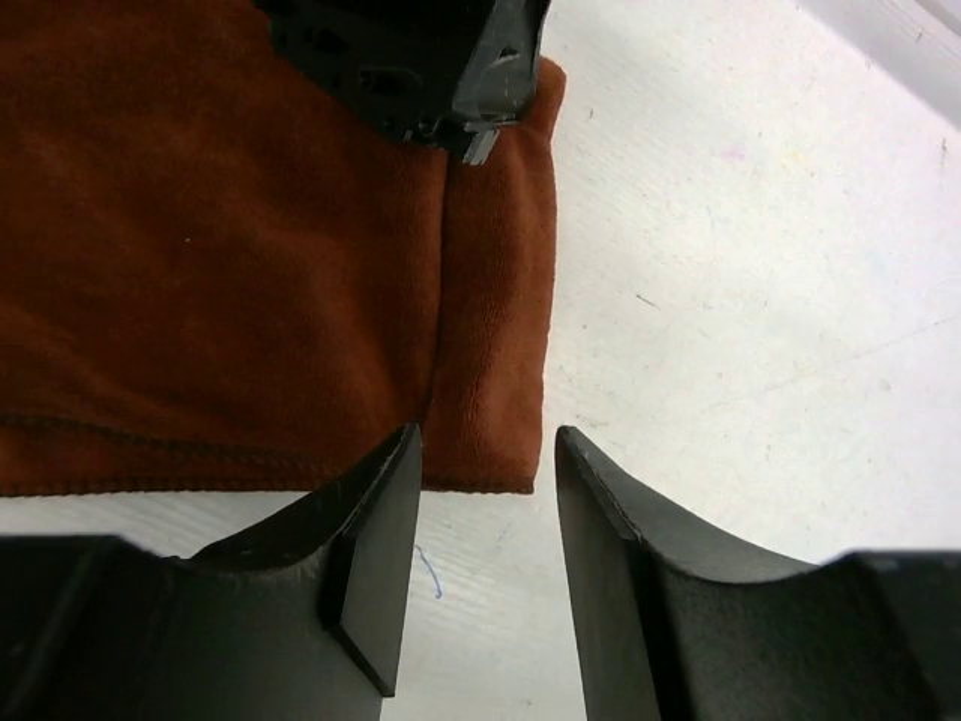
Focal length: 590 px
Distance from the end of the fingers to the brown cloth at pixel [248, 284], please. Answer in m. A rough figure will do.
0.10 metres
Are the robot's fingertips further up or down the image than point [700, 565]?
up
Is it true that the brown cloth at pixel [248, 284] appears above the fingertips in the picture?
yes
